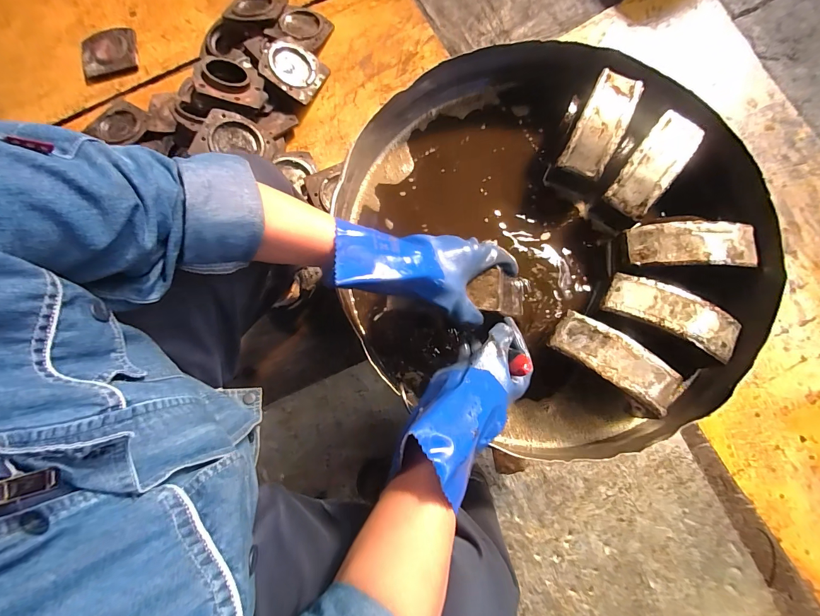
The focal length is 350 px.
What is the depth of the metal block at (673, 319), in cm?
46.7
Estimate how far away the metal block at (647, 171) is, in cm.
50.0
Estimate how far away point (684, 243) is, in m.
0.46
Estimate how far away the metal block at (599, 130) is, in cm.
51.5
